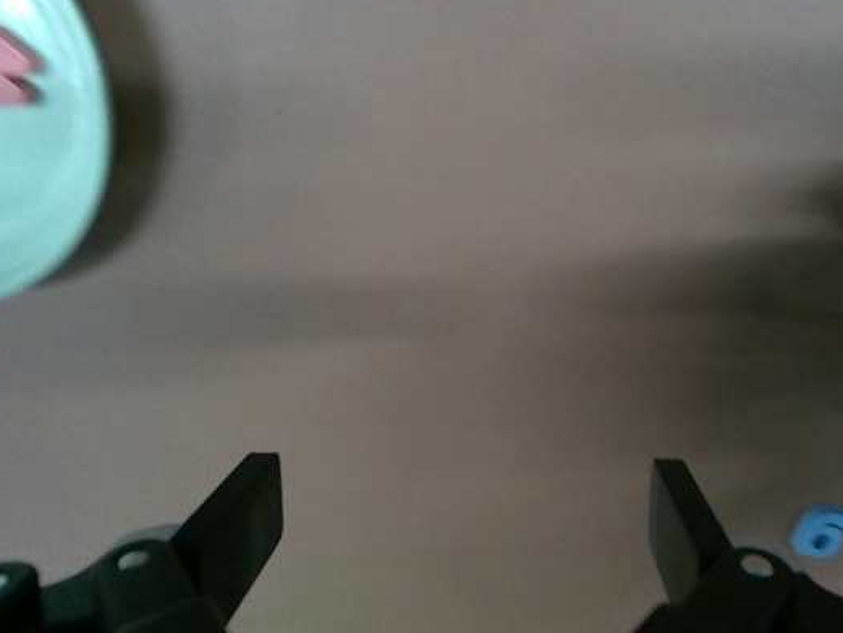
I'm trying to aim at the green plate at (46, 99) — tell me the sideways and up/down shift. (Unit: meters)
That's 0.190 m to the left and 0.118 m up.
